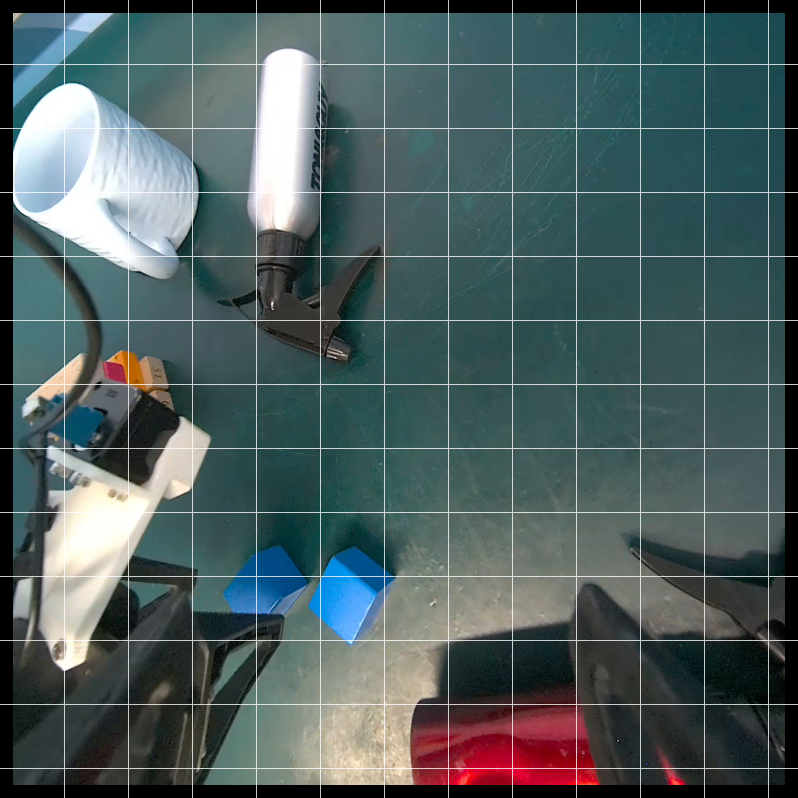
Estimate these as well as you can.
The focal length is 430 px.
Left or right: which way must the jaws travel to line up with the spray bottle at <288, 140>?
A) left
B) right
A
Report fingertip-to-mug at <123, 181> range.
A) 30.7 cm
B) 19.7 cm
A
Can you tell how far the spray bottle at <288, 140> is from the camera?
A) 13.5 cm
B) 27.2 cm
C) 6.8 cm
B
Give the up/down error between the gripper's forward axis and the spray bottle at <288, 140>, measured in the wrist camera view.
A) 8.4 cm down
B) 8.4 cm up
B
